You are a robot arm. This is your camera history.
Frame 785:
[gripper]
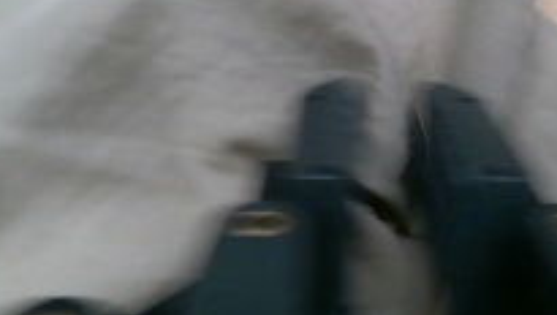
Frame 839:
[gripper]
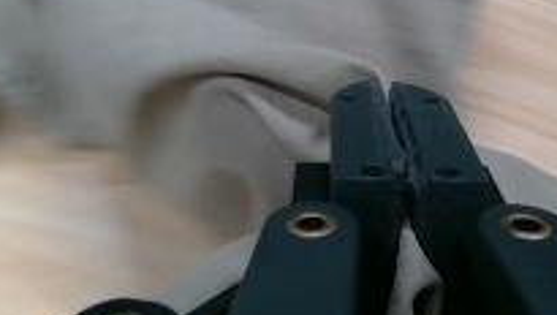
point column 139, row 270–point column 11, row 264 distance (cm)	4
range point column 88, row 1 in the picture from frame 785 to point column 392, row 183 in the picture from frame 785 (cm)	7
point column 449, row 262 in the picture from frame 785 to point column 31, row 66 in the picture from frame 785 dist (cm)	8
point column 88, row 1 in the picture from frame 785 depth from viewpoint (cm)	11
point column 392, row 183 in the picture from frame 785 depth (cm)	9
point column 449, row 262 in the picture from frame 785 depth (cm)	8
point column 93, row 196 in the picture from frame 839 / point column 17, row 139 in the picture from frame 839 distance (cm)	4
